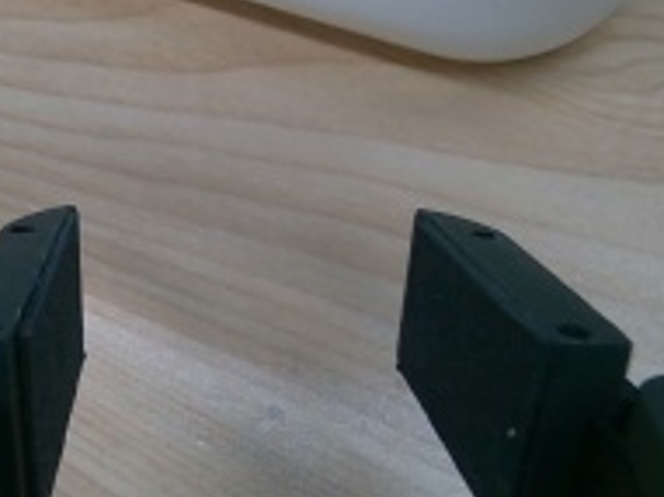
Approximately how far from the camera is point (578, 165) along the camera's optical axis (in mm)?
168

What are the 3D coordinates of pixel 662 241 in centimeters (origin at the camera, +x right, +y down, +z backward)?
(6.2, -0.1, -16.0)

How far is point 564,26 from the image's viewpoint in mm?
163

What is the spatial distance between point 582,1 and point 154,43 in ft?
0.309

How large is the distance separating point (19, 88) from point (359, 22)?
0.271 feet

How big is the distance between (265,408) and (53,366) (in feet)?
0.205

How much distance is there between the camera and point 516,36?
0.162 meters

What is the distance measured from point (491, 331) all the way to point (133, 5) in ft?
0.463

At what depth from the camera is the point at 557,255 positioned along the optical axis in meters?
0.157

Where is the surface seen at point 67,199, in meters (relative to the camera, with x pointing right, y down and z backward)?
(-0.058, -0.011, -0.160)

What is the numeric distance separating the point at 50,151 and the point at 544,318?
0.403ft

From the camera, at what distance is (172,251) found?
0.154 m

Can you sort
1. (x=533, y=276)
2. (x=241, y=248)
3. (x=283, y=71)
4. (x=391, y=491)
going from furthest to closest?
(x=283, y=71) → (x=241, y=248) → (x=391, y=491) → (x=533, y=276)

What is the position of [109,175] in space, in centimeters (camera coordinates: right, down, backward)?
(-5.0, -1.6, -16.3)

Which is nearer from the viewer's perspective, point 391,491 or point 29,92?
point 391,491

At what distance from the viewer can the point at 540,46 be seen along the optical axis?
16.7cm

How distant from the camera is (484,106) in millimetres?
174

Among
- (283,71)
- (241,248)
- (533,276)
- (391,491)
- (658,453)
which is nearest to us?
(658,453)

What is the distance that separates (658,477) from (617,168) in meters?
0.108

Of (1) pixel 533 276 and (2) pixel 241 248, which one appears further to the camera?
(2) pixel 241 248

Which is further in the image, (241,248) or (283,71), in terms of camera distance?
(283,71)

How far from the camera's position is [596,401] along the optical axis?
0.080m

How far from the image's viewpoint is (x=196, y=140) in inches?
6.61
